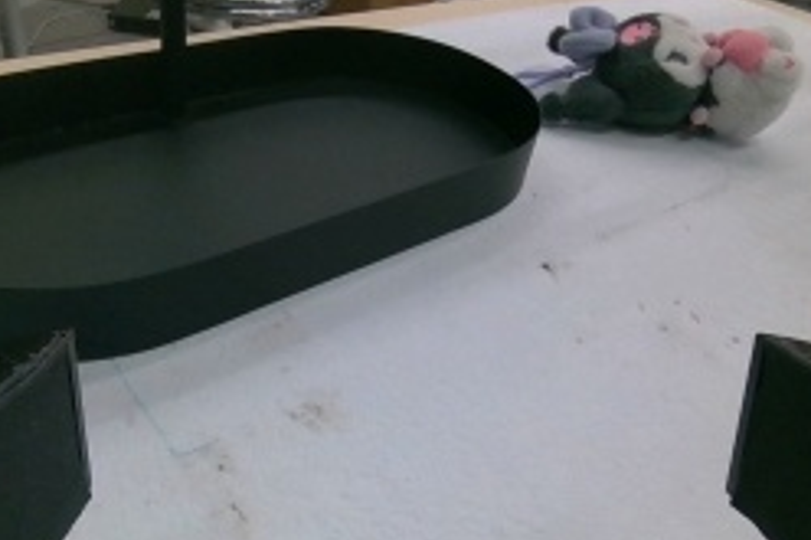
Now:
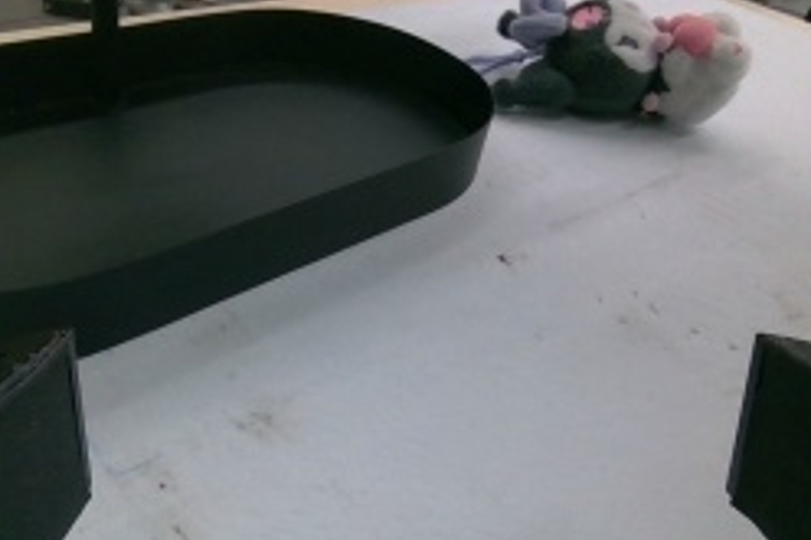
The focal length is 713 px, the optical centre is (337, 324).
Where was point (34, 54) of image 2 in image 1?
[108, 70]
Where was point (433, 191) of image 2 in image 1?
[480, 201]
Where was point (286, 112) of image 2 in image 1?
[340, 125]
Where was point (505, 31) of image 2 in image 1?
[555, 46]
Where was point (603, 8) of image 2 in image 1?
[652, 24]
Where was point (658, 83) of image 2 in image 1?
[708, 97]
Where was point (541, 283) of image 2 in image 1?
[583, 290]
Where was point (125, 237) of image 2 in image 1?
[189, 240]
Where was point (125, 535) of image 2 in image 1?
[187, 509]
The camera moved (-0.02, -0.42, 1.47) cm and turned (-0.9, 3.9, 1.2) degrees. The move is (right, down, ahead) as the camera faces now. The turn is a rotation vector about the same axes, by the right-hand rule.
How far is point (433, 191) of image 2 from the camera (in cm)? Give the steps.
Same point in image 1: (480, 201)
Lens distortion: small
With the camera's turn undone = (480, 201) rotated by (0.9, -3.9, -1.2) degrees = (428, 188)
Disparity in x = 428 − 433 = -5 px, too small to triangulate
Estimated depth ≈ 29.6 cm
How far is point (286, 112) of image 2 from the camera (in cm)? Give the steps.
Same point in image 1: (340, 125)
Lens distortion: small
With the camera's turn undone = (340, 125) rotated by (0.9, -3.9, -1.2) degrees = (287, 113)
Disparity in x = 287 − 286 = 1 px, too small to triangulate
Estimated depth ≈ 35.4 cm
